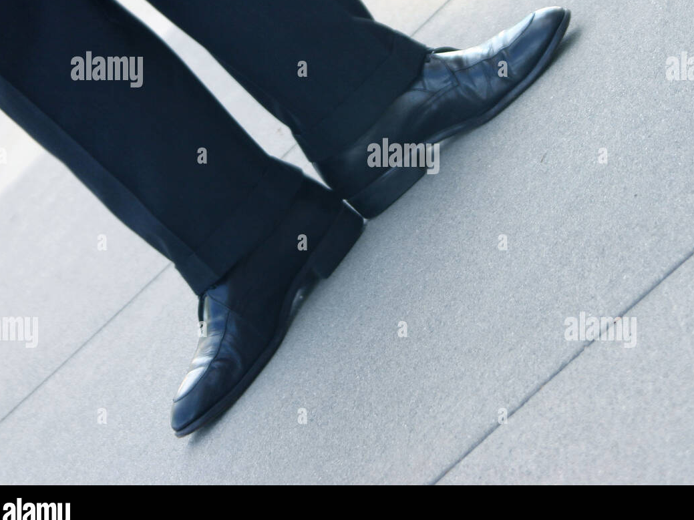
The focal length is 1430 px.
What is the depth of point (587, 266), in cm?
117.3
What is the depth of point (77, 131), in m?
1.236
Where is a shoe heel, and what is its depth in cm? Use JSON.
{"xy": [386, 190], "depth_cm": 136.0}
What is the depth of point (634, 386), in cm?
108.4
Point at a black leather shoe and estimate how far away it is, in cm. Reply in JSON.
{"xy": [445, 105], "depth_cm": 134.9}
